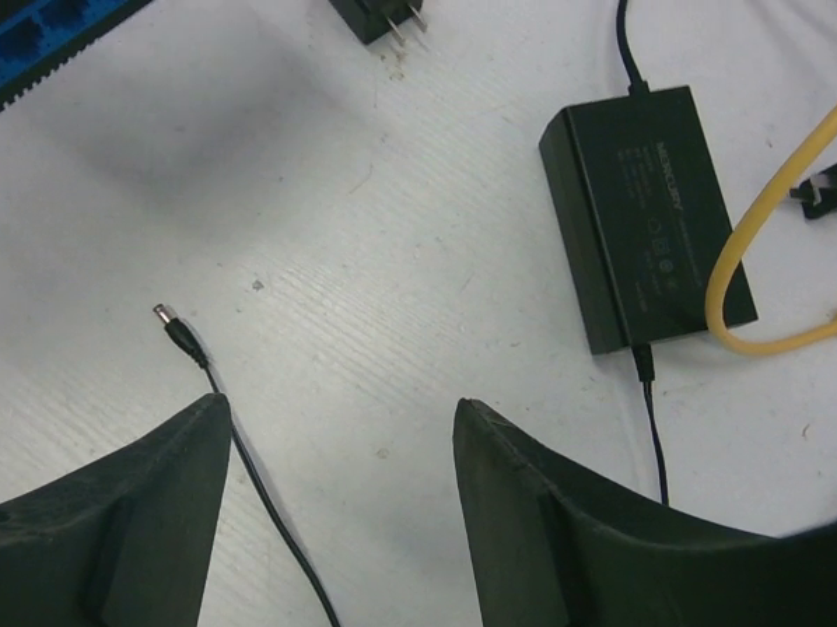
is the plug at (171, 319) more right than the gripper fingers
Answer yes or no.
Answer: no
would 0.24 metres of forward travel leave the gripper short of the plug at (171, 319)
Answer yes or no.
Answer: no
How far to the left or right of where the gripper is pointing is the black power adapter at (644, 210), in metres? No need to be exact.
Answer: 0.12 metres right, more or less.
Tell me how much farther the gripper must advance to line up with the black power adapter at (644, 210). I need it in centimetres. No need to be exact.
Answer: Roughly 12 centimetres.
